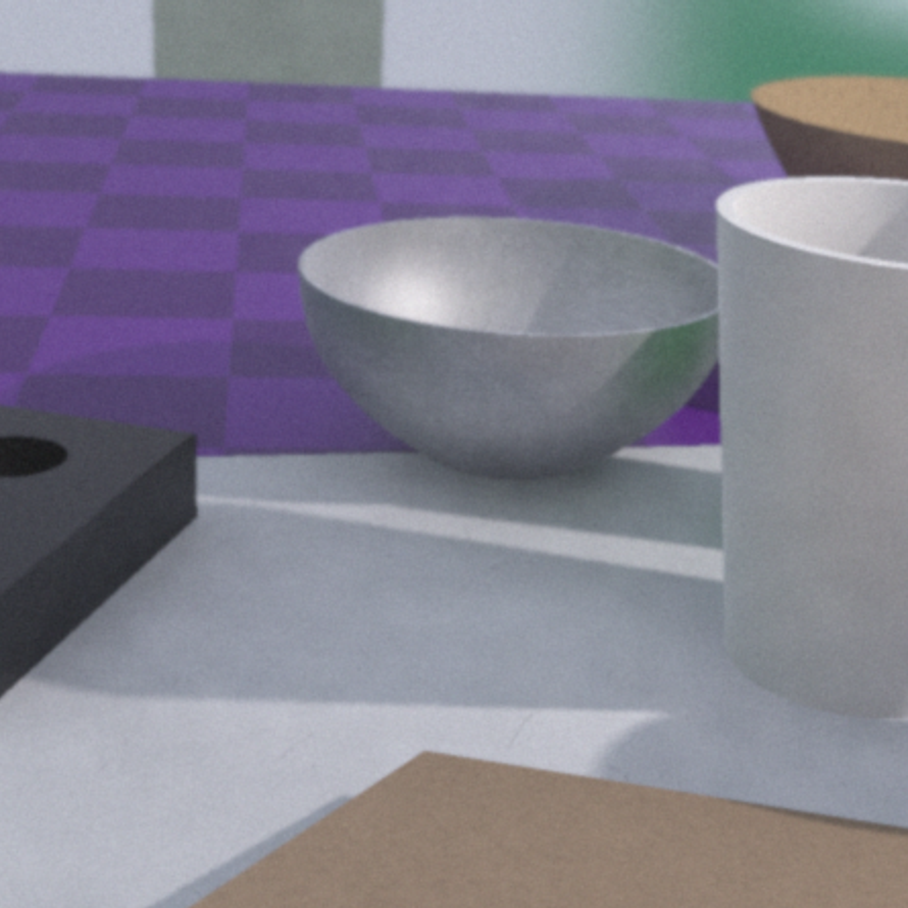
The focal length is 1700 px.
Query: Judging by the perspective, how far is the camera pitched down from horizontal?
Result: 21°
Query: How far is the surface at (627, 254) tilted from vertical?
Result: 5°
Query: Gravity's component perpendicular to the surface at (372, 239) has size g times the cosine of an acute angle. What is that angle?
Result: 87°
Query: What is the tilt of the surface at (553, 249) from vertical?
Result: 8°
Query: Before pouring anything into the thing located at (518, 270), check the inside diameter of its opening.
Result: 10 cm
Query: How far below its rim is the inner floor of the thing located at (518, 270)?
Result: 4 cm
